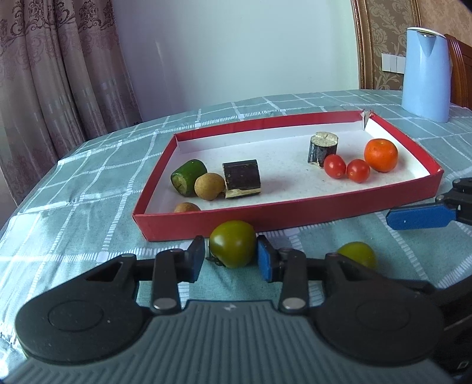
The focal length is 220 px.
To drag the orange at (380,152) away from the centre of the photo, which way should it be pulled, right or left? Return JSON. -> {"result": "right"}
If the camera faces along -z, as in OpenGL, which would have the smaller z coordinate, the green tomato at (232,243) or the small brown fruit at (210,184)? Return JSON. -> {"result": "the small brown fruit"}
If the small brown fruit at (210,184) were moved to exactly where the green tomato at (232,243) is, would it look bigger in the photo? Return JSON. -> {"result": "yes"}
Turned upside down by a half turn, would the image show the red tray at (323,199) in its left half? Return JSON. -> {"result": "yes"}
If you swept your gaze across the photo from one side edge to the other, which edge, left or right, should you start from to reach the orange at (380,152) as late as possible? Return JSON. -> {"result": "left"}
